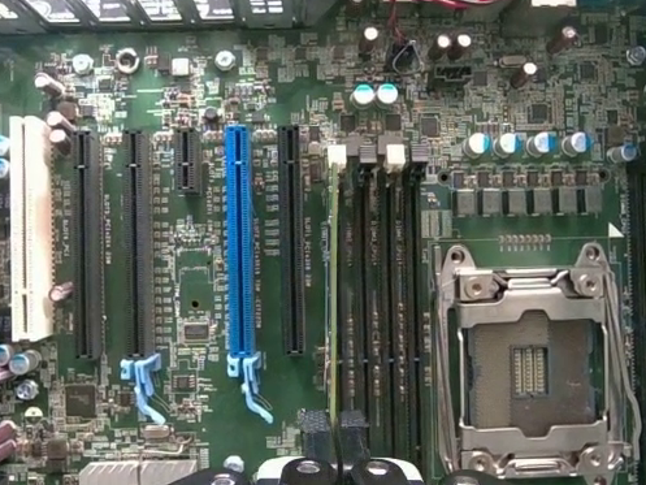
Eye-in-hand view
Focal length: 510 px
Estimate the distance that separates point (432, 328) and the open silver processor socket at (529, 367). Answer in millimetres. approx 43 mm
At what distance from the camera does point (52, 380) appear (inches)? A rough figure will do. That's 8 in.
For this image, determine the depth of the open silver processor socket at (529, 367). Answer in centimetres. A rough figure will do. 21 cm.
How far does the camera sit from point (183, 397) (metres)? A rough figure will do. I'd estimate 0.21 m.
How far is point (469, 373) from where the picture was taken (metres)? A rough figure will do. The camera is 0.21 m from point (469, 373).
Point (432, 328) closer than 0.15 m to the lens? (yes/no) No.
